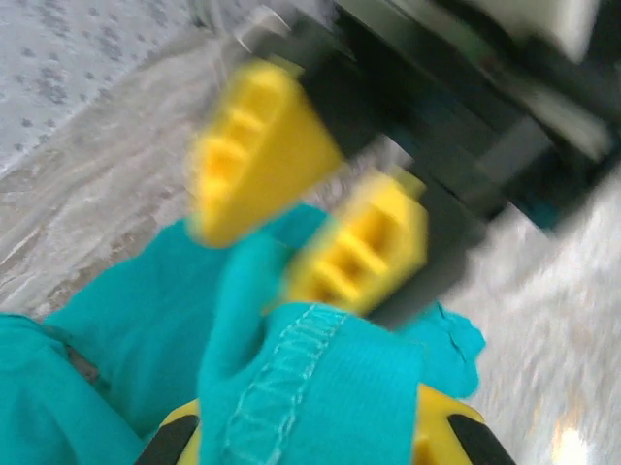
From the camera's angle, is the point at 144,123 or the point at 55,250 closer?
the point at 55,250

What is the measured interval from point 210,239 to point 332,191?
0.279m

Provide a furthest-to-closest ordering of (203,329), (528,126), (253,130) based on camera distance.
(203,329) → (253,130) → (528,126)

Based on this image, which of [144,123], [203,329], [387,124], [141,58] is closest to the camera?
[387,124]

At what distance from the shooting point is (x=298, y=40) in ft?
0.353

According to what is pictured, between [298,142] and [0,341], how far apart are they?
326mm

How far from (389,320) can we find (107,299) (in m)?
0.310

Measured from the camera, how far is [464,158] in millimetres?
82

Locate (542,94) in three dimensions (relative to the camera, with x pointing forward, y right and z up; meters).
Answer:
(0.083, 0.050, 0.030)

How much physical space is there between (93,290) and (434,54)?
0.340m

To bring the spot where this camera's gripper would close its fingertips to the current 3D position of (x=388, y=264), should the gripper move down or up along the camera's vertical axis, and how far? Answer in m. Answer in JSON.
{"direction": "up", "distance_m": 0.028}

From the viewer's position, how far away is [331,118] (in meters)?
0.126

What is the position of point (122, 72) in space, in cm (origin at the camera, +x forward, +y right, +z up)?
(59.3, -30.3, 25.3)

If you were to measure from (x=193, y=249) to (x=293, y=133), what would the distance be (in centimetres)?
26.6

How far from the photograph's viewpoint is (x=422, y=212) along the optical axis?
3.33 inches

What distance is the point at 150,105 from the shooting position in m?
0.522

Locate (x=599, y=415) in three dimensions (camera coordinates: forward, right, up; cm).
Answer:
(25.9, 19.5, -12.5)

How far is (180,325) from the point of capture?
1.030ft

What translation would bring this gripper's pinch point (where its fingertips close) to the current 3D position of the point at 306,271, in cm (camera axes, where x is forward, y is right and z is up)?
(0.6, -0.4, 2.5)

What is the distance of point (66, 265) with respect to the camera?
369mm

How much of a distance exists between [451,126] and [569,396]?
0.274m

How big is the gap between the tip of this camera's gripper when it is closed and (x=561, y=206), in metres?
0.073

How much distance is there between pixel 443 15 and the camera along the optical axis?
92mm

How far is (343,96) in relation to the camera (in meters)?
0.122

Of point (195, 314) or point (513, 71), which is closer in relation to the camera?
point (513, 71)

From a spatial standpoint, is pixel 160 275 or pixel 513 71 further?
pixel 160 275

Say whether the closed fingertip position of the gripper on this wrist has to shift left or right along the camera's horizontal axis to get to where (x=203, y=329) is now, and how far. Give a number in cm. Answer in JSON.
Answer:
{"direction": "left", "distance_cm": 9.3}
